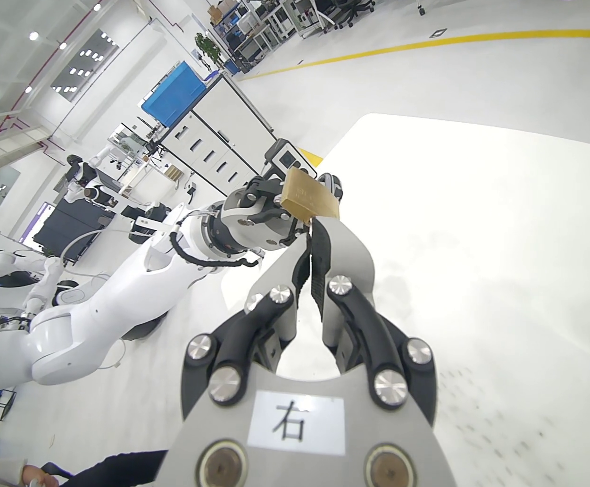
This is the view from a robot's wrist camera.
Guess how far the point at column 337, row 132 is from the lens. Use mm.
It's about 1972 mm away.
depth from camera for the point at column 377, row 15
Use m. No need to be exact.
2.75 m from the camera.
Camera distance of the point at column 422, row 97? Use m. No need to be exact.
The depth is 1.50 m.
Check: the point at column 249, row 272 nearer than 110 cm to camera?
Yep.
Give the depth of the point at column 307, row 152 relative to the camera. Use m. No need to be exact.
2.13 m.
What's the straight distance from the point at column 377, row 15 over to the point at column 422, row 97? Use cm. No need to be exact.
Roughly 247 cm.
